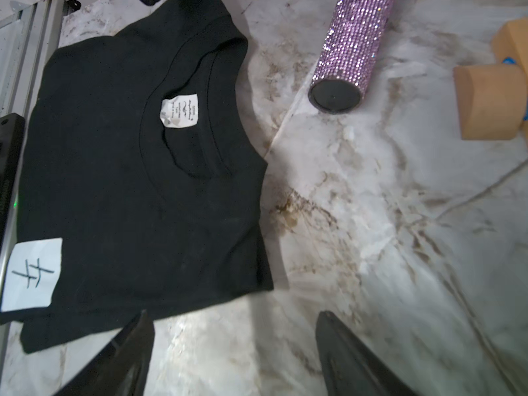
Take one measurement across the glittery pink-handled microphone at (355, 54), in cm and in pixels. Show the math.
Actual span ≈ 3.5 cm
Opposite edges: (324, 45), (375, 60)
Span in pixels = sqrt((375 - 324)^2 + (60 - 45)^2) = 53 px
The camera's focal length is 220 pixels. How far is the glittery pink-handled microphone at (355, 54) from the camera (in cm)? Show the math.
Depth = focal length * actual span / span in pixels = 220 * 3.5 / 53 = 14.5 cm
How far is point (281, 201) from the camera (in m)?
0.16
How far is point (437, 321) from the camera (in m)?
0.12
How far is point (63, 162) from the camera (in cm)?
20.2
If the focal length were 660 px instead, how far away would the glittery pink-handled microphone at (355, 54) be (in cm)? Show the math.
Depth = focal length * actual span / span in pixels = 660 * 3.5 / 53 = 43.6 cm
